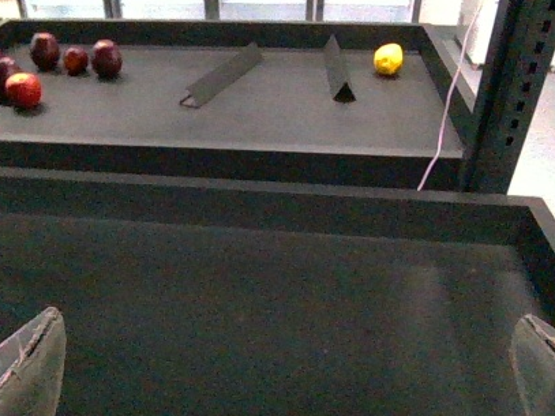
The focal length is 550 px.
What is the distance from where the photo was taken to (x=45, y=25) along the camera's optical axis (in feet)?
4.870

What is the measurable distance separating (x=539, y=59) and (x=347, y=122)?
0.429 metres

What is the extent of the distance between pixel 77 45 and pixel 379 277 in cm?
118.6

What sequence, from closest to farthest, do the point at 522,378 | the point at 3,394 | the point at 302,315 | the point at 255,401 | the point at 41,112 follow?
the point at 3,394 < the point at 522,378 < the point at 255,401 < the point at 302,315 < the point at 41,112

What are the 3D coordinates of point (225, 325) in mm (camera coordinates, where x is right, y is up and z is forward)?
(-64, -142, 657)

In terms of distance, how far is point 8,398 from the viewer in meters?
0.075

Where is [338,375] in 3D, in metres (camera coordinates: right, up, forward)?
(0.066, -0.184, 0.599)

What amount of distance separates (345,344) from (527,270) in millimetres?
295

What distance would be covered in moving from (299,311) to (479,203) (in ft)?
0.993

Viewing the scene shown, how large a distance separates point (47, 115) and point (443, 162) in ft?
2.552

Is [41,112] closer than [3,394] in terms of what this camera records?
No

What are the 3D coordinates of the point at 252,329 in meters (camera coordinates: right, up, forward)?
(-0.030, -0.146, 0.653)

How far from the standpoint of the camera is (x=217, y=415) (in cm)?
54.8

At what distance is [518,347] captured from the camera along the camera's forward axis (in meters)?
0.100

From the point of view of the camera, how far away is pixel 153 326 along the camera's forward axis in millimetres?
650

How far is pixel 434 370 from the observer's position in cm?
61.1

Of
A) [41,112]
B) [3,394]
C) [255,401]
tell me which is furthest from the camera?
[41,112]

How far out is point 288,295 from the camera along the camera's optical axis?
0.706m

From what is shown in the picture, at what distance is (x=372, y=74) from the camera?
134.8 centimetres

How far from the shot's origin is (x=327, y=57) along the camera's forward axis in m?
1.395

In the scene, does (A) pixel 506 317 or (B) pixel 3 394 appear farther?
(A) pixel 506 317

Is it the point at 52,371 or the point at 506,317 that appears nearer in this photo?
the point at 52,371

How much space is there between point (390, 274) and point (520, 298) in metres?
0.165
